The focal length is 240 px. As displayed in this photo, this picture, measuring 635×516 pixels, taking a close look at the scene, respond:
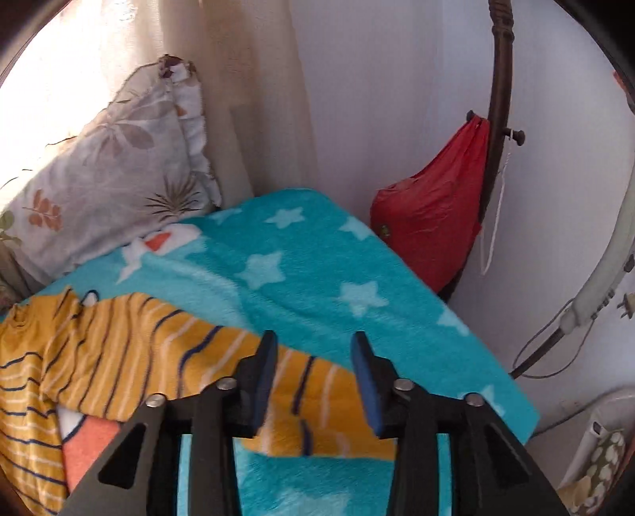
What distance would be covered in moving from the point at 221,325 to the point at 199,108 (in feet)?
0.97

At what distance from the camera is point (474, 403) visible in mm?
61

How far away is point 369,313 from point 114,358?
0.859 feet

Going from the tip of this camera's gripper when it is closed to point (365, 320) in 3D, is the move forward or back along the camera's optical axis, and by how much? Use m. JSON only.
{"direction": "forward", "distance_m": 0.090}

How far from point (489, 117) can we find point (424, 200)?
239 millimetres

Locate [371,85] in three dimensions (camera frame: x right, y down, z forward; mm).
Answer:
(107, -347, 344)

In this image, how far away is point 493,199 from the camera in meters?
0.40

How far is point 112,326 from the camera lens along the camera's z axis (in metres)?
0.20

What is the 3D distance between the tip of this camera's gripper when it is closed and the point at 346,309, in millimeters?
103

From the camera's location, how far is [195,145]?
0.970ft

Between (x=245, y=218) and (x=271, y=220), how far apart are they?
0.145 feet

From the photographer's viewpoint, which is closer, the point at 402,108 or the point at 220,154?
the point at 220,154

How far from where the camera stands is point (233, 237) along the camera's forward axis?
31.8 cm

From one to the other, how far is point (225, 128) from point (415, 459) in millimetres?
412

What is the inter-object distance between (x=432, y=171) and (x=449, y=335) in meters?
0.36

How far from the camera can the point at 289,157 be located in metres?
0.40

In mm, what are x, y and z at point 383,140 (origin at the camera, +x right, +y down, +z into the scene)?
(143, -271, 431)

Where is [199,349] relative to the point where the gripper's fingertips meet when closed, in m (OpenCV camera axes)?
(-0.094, 0.025, 0.046)

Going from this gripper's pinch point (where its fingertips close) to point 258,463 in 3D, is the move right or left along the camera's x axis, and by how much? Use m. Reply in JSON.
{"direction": "left", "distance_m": 0.037}

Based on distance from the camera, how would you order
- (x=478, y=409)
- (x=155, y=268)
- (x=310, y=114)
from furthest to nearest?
(x=310, y=114) → (x=155, y=268) → (x=478, y=409)

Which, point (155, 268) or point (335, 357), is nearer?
point (335, 357)

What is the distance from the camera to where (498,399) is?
14.6 cm

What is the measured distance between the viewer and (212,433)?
0.159ft

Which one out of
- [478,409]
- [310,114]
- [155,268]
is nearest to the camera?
[478,409]

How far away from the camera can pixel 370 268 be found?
268 millimetres

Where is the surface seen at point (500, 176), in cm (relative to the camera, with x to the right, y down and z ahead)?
(38.5, -20.0, 36.2)

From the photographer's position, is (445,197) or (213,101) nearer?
(213,101)
